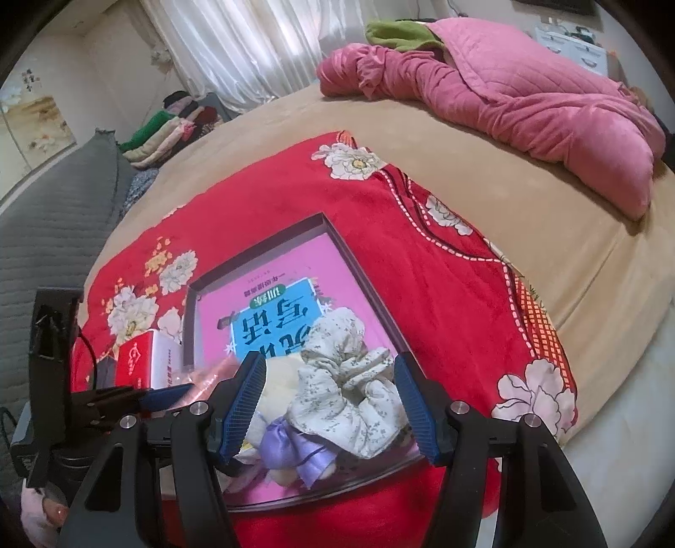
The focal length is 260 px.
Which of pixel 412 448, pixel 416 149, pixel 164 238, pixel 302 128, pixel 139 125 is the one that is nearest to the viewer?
pixel 412 448

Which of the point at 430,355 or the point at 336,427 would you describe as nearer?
the point at 336,427

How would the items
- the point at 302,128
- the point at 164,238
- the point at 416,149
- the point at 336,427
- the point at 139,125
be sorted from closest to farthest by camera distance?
the point at 336,427 < the point at 416,149 < the point at 164,238 < the point at 302,128 < the point at 139,125

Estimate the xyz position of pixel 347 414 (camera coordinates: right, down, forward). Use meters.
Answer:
(0.008, 0.072, 0.136)

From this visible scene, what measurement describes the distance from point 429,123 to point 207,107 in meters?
2.351

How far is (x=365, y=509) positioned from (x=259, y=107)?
1.851 meters

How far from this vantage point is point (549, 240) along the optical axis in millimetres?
234

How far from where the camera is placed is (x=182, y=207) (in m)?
0.599

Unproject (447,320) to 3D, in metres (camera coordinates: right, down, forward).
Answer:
(0.105, 0.029, 0.221)

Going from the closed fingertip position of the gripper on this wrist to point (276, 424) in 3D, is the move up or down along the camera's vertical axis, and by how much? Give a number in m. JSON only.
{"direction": "down", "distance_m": 0.053}

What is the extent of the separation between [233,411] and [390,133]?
618 millimetres

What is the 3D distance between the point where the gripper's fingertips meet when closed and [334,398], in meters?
0.030

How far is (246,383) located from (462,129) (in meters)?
0.626

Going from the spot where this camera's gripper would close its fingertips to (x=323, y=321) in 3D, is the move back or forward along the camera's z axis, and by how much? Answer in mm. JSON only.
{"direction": "forward", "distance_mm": 48}

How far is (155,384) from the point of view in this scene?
200 mm

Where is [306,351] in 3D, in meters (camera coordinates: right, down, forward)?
(-0.017, 0.041, 0.165)

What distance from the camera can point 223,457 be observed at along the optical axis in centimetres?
6.2

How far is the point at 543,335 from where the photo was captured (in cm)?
17.3

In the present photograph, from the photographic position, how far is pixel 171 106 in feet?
5.109

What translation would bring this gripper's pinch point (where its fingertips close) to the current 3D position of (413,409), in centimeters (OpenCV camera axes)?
(3.1, 1.2, -3.7)

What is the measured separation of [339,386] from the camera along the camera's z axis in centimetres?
15.5

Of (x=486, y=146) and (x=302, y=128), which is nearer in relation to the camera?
(x=486, y=146)

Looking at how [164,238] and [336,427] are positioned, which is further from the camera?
[164,238]

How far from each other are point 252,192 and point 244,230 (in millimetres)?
119

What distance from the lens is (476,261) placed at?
24.8cm

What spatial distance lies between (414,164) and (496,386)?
1.258 ft

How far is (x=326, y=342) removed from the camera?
163mm
